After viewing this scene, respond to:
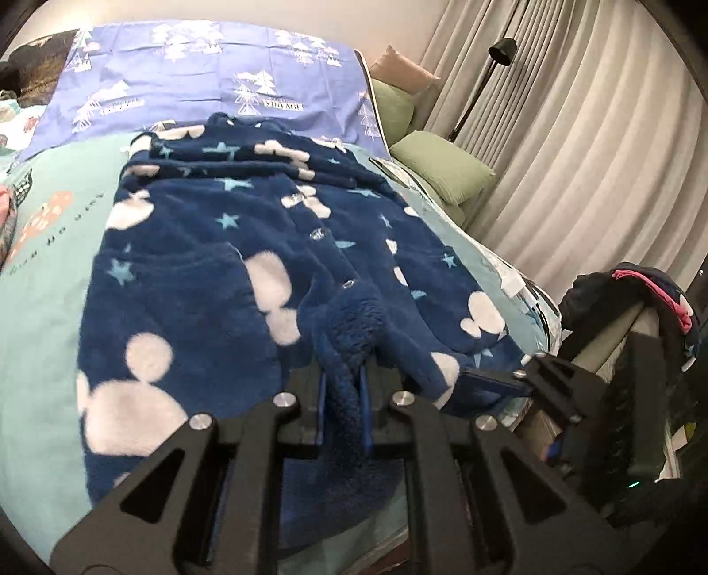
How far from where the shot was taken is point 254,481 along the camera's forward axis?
0.05 meters

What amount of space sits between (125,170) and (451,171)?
1.22 m

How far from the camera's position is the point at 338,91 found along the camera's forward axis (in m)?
1.00

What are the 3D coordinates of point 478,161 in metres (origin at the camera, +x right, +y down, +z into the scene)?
(0.628, -0.567, 1.076)

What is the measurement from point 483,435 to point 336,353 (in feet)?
0.22

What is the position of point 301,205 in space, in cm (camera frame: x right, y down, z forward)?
(-4.6, -8.3, 28.2)

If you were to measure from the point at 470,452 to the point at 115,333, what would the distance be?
17.5cm

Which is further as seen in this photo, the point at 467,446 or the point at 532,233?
the point at 532,233

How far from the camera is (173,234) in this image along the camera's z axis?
18.7cm

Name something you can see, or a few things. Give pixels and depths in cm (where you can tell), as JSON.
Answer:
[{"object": "navy fleece garment", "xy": [213, 274], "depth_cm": 17.0}, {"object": "purple duvet", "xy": [199, 75], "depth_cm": 66.3}, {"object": "floor lamp", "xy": [499, 49]}, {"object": "teal printed sheet", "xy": [44, 248]}, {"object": "chair", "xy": [616, 331]}]

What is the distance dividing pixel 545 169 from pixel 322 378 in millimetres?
1356

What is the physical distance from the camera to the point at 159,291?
0.472ft

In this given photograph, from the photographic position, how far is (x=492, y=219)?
4.071 feet

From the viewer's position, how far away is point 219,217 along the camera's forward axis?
8.75 inches

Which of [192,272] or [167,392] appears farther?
[192,272]

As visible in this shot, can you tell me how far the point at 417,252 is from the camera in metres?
0.31

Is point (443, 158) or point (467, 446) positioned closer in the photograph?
point (467, 446)

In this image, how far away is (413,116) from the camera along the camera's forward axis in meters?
1.39
